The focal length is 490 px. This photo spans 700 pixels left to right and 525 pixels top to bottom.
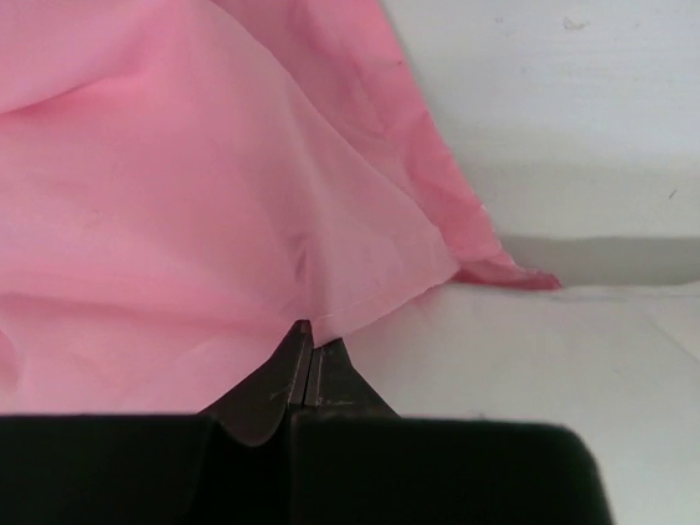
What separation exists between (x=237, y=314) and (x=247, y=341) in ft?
0.051

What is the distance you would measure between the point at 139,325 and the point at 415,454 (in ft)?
0.790

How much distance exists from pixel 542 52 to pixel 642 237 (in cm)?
16.2

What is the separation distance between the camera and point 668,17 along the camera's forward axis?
30.0cm

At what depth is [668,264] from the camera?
1.242ft

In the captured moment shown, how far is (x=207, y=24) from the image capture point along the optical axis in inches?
8.12

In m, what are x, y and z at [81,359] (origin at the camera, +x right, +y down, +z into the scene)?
(-0.142, 0.051, 0.250)

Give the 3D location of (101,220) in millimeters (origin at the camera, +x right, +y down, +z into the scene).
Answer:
(-116, -20, 223)

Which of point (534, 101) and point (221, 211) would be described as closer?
point (221, 211)

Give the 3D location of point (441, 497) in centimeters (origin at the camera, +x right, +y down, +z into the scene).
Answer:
(0.6, 1.5, 3.0)

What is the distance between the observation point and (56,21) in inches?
8.23

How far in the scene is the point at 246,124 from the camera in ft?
0.698

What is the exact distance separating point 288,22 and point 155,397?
0.206m

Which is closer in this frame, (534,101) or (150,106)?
(150,106)

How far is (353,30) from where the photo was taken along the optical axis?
0.259 meters

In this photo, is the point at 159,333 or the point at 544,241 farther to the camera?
the point at 544,241

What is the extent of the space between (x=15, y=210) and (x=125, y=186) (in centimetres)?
5.6

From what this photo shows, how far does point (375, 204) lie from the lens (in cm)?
24.4

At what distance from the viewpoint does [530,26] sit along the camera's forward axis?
28.6 centimetres

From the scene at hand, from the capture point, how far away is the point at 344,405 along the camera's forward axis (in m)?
0.082

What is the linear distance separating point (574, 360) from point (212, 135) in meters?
0.262
